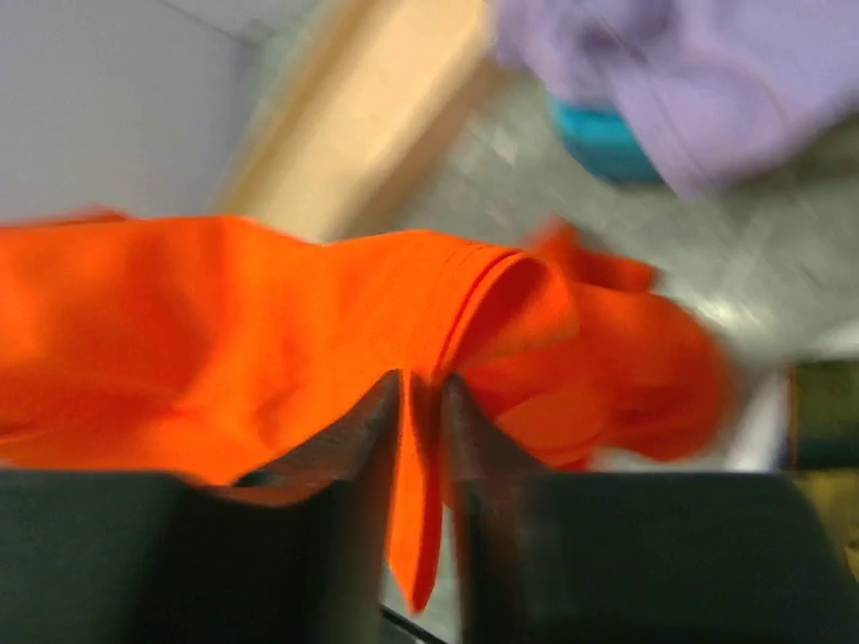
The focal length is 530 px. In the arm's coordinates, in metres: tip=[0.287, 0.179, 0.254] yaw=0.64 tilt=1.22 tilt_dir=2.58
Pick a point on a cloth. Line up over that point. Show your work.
Cloth: at (722, 86)
Where the gripper would land: (420, 384)
Offset right in the image ~ 0.041 m
Offset up in the image ~ 0.158 m
Image right, in the arm's axes = (cos(yaw), sin(yaw)) = (cos(0.64), sin(0.64)) = (0.802, 0.597)
Image up, in the arm's axes = (-sin(yaw), cos(yaw)) = (-0.597, 0.802)
Move = offset right * image right + offset up * image up = 0.041 * (0.802, 0.597) + 0.158 * (-0.597, 0.802) = (-0.061, 0.151) m
Goal = tip + move = (0.287, 0.179) + (-0.061, 0.151) = (0.226, 0.330) m
Distance to move = sqrt((-0.061)**2 + 0.151**2) = 0.163 m
Lined up before moving (within 0.02 m)? 0.163 >= 0.02, so no
